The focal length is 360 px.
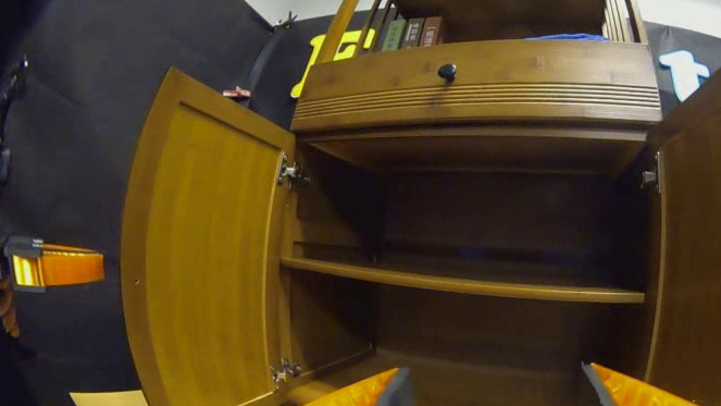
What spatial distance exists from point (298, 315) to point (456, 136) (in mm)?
426

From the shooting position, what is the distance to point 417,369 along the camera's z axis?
2.282ft

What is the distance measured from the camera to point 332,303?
26.51 inches

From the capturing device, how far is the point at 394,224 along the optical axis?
84.1 cm

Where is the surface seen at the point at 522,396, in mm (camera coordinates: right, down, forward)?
(278, 435, 529)

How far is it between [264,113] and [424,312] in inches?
35.60

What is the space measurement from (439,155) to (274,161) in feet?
0.906

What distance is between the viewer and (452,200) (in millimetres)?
782

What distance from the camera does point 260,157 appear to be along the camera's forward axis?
519mm

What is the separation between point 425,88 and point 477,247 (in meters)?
0.432

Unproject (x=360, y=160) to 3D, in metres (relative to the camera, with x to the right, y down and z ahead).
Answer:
(-0.002, -0.096, 0.706)

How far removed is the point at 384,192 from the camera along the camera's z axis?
85.7 centimetres

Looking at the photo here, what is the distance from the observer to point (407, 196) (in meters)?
0.842

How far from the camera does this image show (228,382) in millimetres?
433

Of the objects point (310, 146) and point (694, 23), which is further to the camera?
point (694, 23)

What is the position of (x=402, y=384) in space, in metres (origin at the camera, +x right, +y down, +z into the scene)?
(0.012, 0.089, 0.134)

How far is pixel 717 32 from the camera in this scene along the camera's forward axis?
680 millimetres

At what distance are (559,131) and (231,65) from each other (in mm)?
1175

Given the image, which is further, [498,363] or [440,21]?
[440,21]

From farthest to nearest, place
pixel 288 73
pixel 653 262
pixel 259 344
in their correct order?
pixel 288 73 > pixel 259 344 > pixel 653 262

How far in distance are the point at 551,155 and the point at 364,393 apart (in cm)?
48.3

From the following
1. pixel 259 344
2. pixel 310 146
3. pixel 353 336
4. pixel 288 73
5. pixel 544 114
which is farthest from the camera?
pixel 288 73
